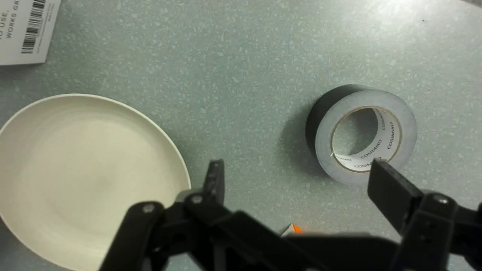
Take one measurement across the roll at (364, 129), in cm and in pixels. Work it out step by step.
Physical size: about 11.5 cm
Edge pixels: (313, 154), (409, 108)
Size in the image = sqrt((409 - 313)^2 + (154 - 108)^2) = 106 px
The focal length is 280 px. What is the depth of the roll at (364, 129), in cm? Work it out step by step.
Distance = focal length * physical size / size in the image = 280 * 11.5 / 106 = 30.4 cm
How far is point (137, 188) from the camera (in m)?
0.381
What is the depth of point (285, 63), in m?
0.341
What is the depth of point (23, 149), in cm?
35.6
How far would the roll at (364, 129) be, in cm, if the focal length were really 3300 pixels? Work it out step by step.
Distance = focal length * physical size / size in the image = 3300 * 11.5 / 106 = 358.0 cm
